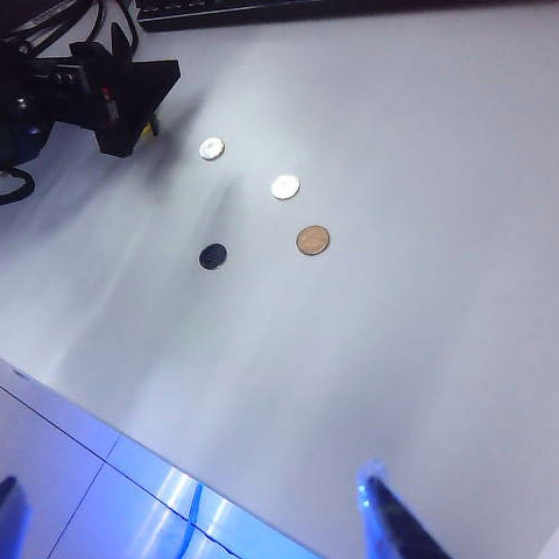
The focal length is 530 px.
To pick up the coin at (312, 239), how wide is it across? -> roughly 2.0 cm
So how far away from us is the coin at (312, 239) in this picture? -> Approximately 32.0 cm.
